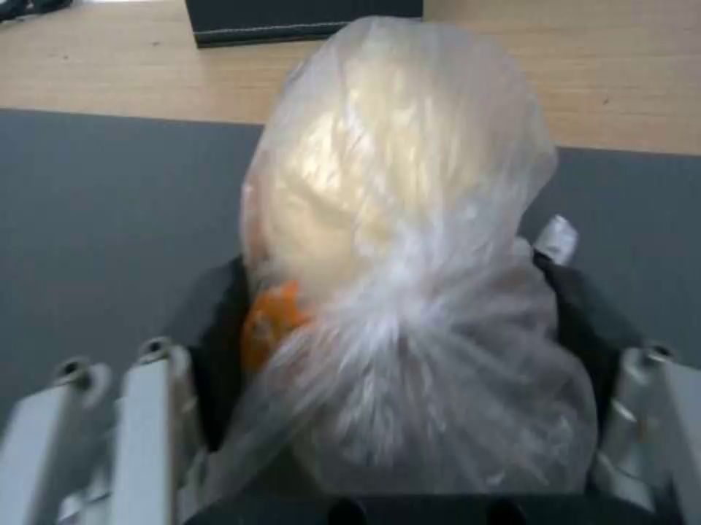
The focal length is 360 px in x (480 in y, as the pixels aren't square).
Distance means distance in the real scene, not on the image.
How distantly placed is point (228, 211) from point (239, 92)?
0.105 meters

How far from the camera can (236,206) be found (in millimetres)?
164

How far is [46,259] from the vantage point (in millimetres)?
154

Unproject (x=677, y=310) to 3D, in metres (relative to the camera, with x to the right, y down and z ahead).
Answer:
(0.111, 0.013, 0.120)

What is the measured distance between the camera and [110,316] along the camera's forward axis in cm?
13.4

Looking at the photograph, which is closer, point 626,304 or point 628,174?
point 626,304

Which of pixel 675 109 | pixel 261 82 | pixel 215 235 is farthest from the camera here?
pixel 261 82

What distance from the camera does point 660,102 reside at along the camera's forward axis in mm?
199

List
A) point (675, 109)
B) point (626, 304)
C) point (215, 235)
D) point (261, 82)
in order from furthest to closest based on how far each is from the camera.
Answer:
point (261, 82), point (675, 109), point (215, 235), point (626, 304)

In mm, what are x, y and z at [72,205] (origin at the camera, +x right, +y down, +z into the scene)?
(-138, -21, 175)

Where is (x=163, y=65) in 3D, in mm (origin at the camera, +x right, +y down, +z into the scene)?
(-149, -116, 281)

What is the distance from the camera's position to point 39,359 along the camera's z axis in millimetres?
124

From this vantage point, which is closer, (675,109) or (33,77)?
(675,109)

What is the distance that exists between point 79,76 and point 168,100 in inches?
4.14

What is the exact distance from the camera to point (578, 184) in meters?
0.162

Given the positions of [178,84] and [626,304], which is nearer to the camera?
[626,304]

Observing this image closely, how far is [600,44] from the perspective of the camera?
0.815 ft

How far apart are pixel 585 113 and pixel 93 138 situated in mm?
286

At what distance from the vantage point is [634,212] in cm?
14.9

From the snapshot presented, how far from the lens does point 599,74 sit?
0.729ft

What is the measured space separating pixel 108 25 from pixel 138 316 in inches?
13.59

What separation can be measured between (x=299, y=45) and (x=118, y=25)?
0.700 ft

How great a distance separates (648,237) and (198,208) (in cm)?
19.1
